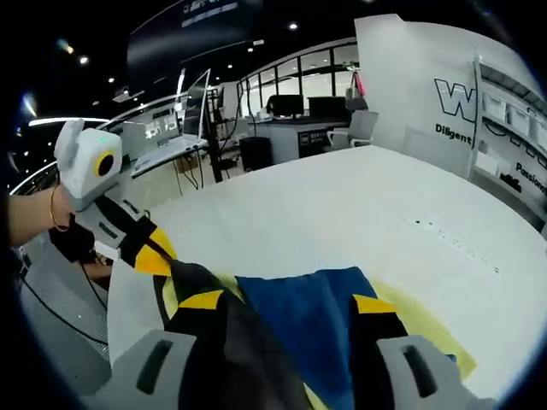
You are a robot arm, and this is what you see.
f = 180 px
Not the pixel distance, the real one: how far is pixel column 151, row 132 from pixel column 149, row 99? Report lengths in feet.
3.8 ft
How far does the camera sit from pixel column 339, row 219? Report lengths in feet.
1.1 ft
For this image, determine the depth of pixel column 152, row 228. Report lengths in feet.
0.5 ft
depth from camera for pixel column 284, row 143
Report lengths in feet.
7.0 ft
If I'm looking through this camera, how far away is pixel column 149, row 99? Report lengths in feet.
11.8 ft
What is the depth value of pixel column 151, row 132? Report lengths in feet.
13.5 ft
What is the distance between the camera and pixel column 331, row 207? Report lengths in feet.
1.2 ft
